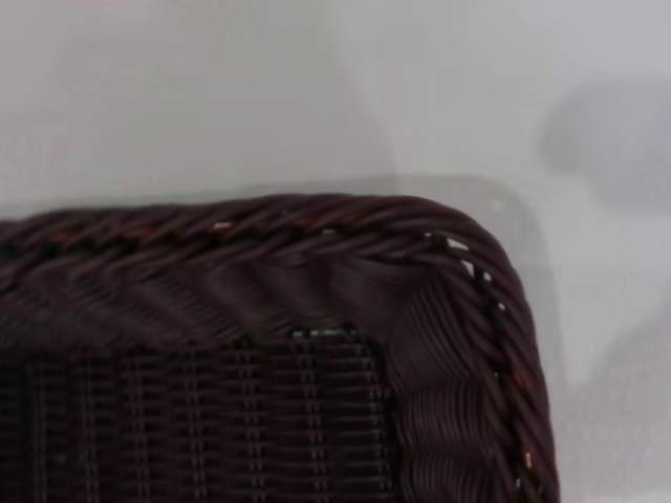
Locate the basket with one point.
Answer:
(315, 252)

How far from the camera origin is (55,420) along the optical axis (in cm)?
30.7

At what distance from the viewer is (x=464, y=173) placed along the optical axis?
30.7cm

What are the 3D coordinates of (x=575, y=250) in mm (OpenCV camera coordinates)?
(110, -1, 301)

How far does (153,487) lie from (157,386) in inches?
1.83

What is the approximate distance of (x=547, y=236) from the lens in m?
0.302

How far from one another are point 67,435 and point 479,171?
0.235 m

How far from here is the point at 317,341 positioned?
0.999ft

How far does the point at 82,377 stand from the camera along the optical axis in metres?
0.309

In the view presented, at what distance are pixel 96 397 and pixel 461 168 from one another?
0.207 meters

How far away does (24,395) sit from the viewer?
0.309 metres

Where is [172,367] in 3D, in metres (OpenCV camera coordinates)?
(-0.082, 0.055, 0.307)

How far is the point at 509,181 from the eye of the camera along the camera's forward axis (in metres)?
0.306

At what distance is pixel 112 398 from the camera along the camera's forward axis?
307 millimetres

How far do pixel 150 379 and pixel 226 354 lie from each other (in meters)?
0.039
